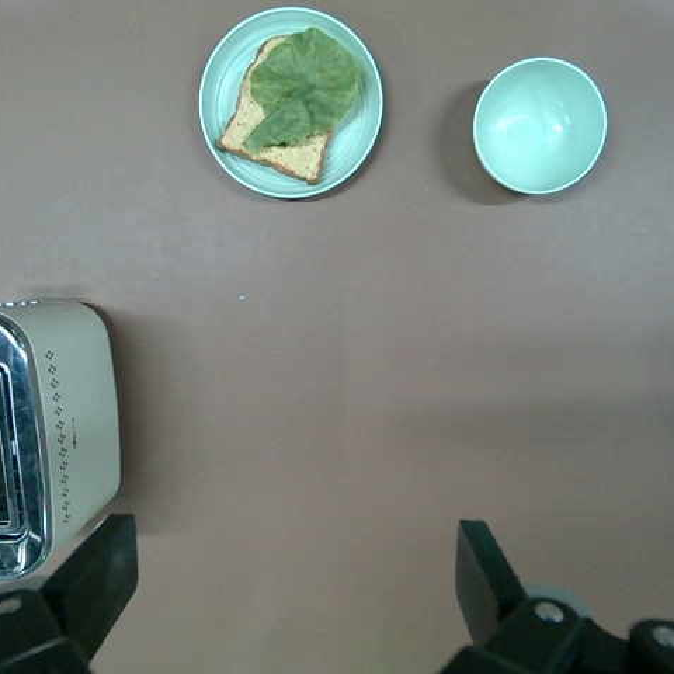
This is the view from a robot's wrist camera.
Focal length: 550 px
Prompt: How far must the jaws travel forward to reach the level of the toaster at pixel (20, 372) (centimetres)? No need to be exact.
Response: 31

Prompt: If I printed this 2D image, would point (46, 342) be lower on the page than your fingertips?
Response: no

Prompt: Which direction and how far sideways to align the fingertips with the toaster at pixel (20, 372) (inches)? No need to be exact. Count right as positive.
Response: -10

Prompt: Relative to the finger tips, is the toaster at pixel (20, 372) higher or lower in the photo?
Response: higher

